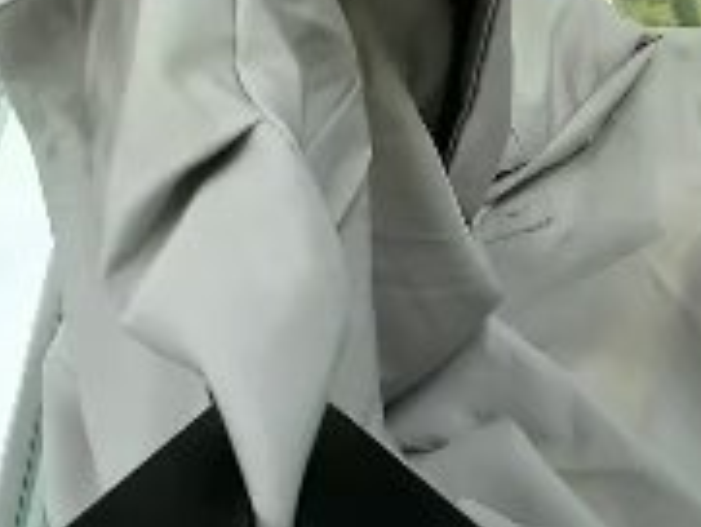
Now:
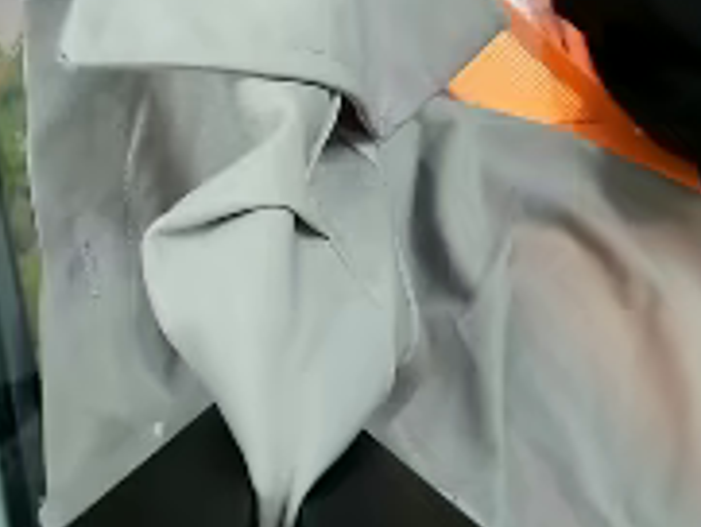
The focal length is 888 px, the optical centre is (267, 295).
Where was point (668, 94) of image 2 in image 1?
out of view
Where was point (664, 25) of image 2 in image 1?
out of view
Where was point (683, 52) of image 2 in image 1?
out of view
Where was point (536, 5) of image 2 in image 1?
out of view
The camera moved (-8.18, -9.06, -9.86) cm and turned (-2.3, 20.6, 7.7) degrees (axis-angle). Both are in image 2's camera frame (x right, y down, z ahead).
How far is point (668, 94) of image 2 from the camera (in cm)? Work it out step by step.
Match in image 1: out of view, so can't triangulate
Depth: about 46.1 cm
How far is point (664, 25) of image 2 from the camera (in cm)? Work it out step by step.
Match in image 1: out of view, so can't triangulate
Depth: about 45.8 cm
